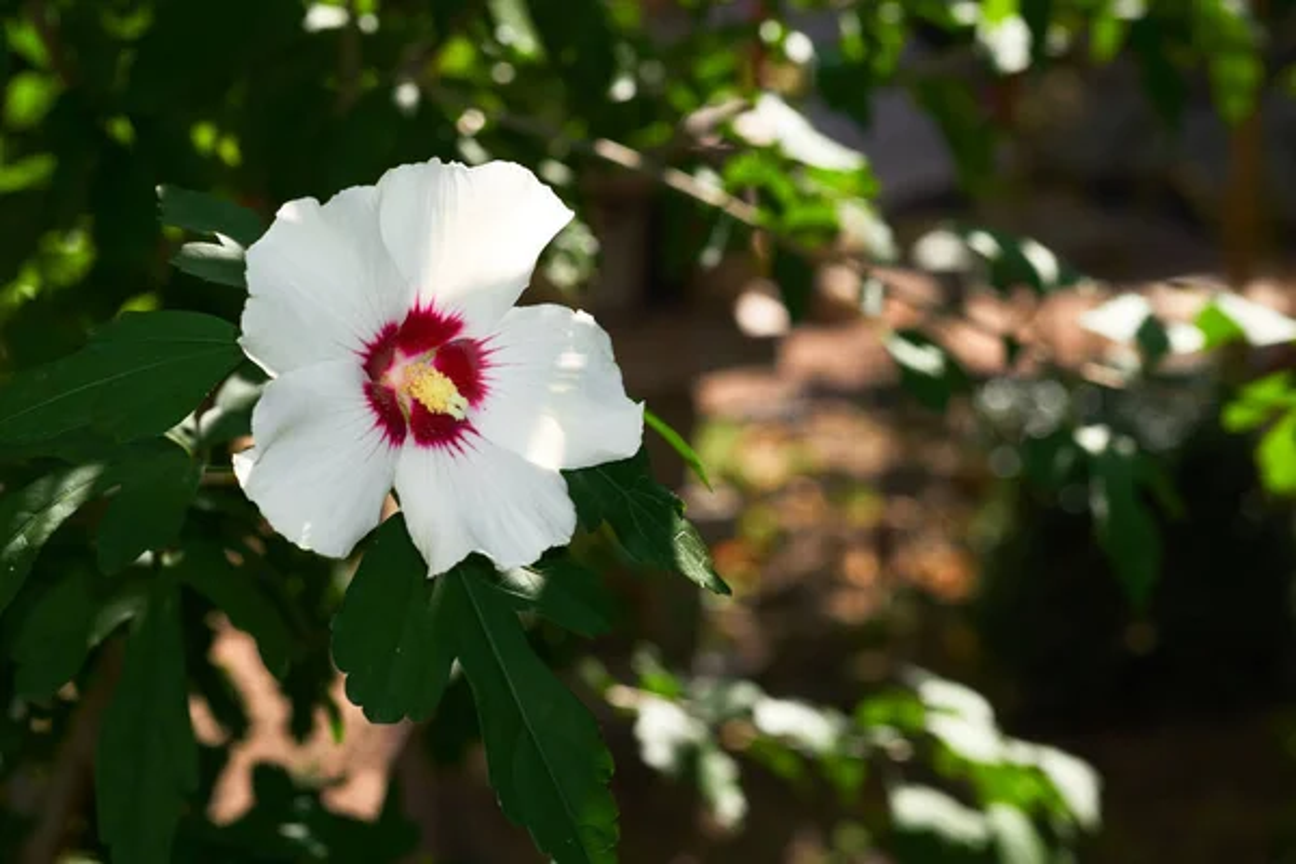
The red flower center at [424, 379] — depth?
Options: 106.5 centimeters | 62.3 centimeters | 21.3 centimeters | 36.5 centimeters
62.3 centimeters
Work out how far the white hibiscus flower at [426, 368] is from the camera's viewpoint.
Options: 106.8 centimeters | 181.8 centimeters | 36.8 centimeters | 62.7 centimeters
62.7 centimeters
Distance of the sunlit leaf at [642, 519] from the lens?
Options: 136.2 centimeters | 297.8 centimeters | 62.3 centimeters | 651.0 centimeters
62.3 centimeters
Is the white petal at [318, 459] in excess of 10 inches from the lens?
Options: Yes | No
Yes
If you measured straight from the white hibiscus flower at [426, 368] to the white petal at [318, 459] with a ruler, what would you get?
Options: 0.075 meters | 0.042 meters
0.042 meters
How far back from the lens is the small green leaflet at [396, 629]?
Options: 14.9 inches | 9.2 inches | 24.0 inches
24.0 inches
